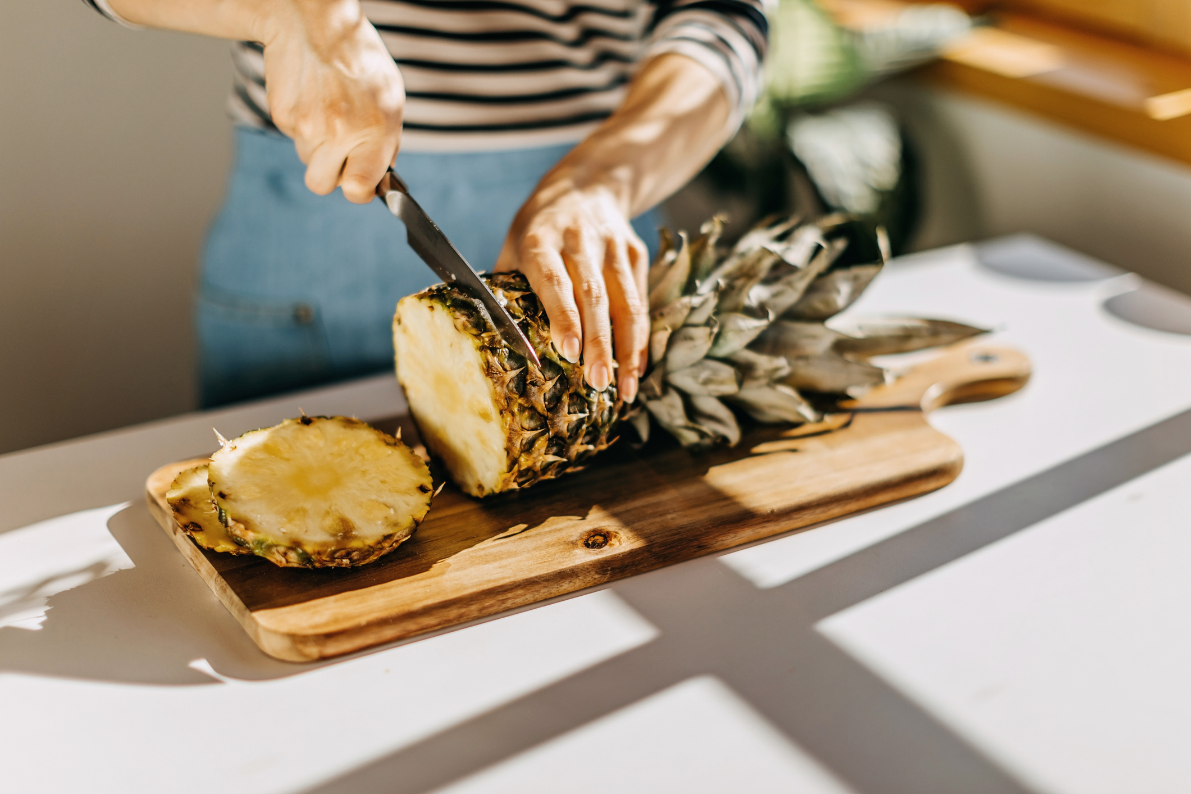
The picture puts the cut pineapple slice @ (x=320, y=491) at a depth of 657 millimetres.
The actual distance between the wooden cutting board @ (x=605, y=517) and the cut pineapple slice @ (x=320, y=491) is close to 142 millimetres.
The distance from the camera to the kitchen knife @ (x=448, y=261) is 688 millimetres.
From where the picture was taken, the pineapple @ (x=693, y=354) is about 723 millimetres away.
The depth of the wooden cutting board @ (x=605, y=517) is 702 millimetres.
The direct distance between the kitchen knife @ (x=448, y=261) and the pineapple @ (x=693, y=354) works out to 135 millimetres.
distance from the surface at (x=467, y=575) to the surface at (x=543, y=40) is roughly 357 millimetres
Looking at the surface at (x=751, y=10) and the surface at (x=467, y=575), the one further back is the surface at (x=751, y=10).
